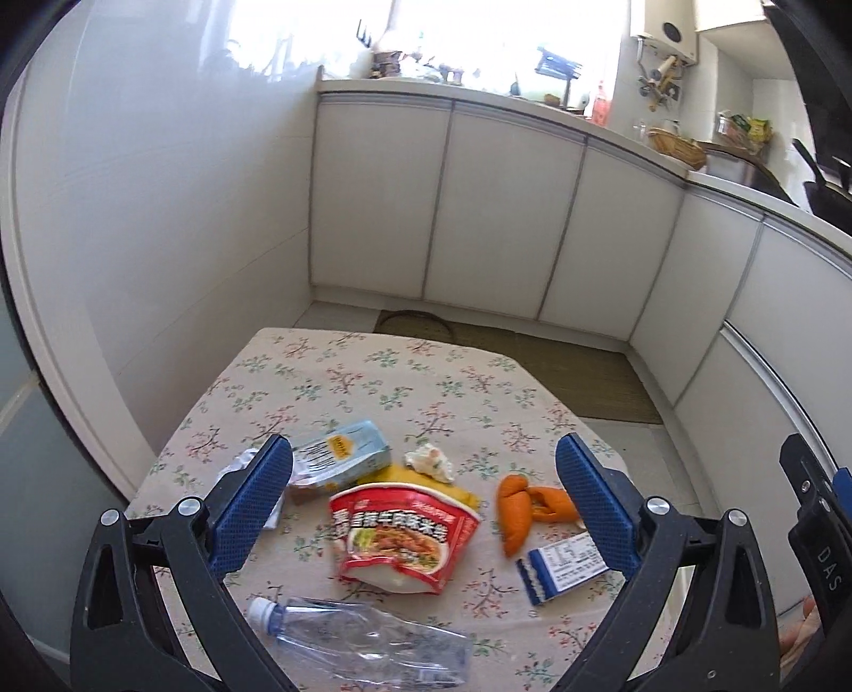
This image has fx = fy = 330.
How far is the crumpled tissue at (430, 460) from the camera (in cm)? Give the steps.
True size ≈ 5.3 cm
Endpoints: (409, 452), (453, 470)
Apparent size = √((453 − 409)² + (470 − 452)²) = 48 px
Distance = focal length × true size / apparent size = 330 × 5.3 / 48 = 36.4 cm
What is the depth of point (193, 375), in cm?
52.9
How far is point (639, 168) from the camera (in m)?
0.748
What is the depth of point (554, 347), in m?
1.117
